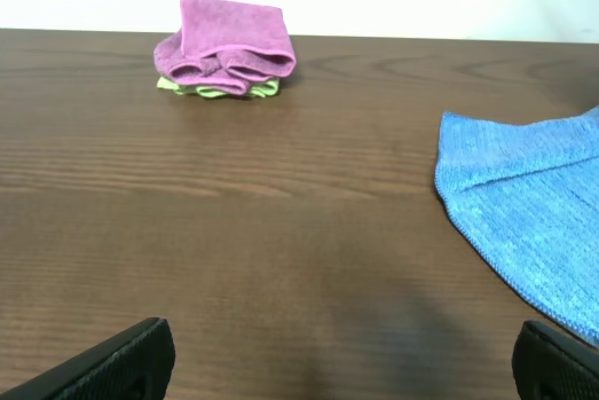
The side offset from the fingertips to the cloth at x=573, y=193 works out to 0.208 m to the right.
Projected onto the approach axis, the distance from the fingertips to the cloth at x=573, y=193 comes to 0.231 m.
